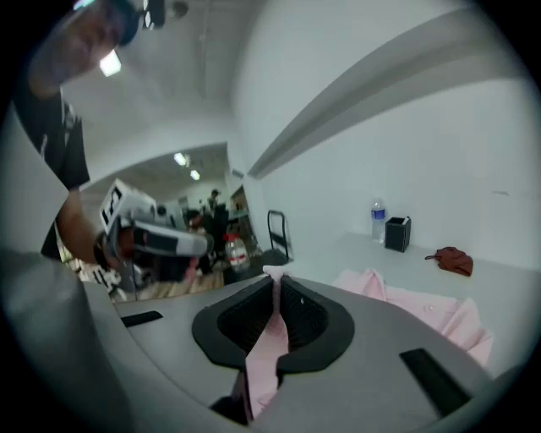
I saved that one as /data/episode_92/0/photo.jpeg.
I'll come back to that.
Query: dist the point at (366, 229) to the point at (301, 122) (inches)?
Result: 29.3 inches
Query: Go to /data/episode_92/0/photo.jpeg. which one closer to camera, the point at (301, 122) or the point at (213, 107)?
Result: the point at (301, 122)
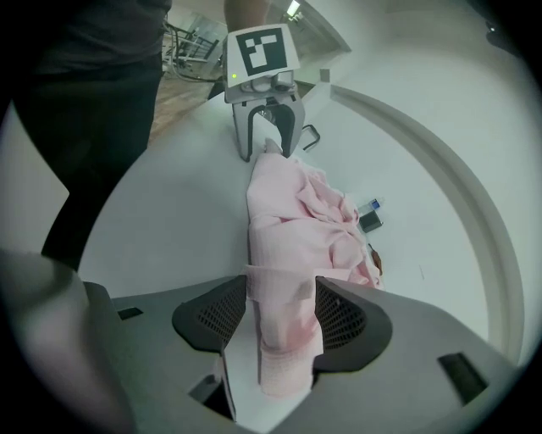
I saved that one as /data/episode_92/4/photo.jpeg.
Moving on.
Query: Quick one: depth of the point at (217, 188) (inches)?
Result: 5.7 inches
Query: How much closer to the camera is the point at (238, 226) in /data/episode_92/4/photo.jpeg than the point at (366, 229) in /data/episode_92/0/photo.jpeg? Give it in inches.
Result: 18.0 inches
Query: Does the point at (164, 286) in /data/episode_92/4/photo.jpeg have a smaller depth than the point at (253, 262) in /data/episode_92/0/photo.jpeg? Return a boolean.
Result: true
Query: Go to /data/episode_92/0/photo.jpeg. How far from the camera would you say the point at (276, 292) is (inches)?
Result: 4.0 inches
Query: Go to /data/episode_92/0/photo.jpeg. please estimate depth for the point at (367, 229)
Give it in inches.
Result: 23.4 inches
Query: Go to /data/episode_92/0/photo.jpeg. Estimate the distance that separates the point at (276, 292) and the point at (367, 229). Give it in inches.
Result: 27.3 inches
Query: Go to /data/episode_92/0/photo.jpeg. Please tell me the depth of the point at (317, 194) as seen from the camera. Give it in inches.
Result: 35.0 inches
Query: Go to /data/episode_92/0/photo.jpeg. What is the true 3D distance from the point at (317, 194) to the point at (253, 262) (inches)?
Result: 51.6 inches
